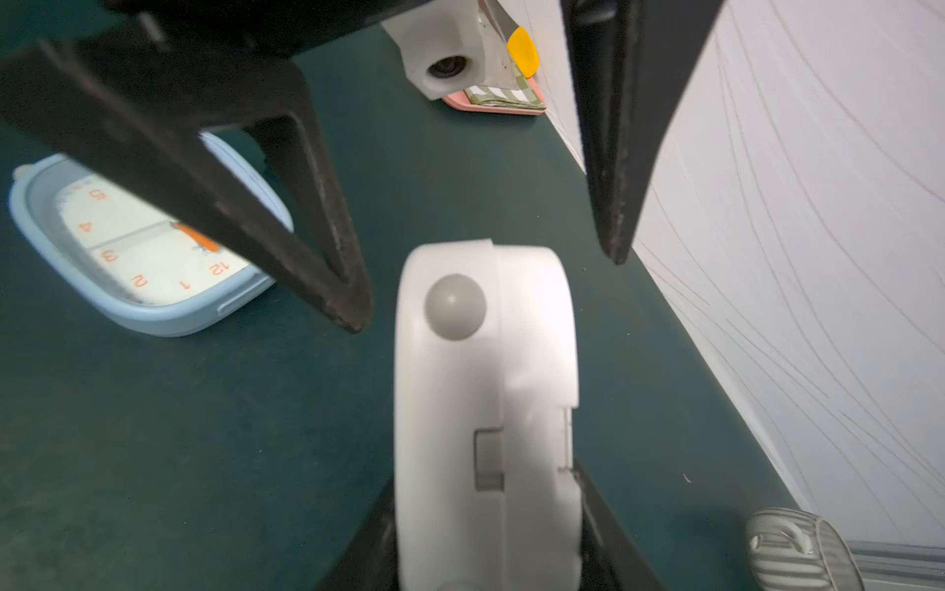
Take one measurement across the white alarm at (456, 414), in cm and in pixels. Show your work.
Real size ≈ 3.8 cm
Opposite edges: (393, 414), (571, 414)
Size in the image = 571 − 393 = 178 px
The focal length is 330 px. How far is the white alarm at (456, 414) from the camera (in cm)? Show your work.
Depth = focal length × real size / size in the image = 330 × 3.8 / 178 = 7.0 cm
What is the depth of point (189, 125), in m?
0.061
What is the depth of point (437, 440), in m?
0.069
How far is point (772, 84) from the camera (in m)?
0.373
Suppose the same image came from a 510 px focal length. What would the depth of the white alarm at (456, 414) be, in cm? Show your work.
Depth = focal length × real size / size in the image = 510 × 3.8 / 178 = 10.9 cm
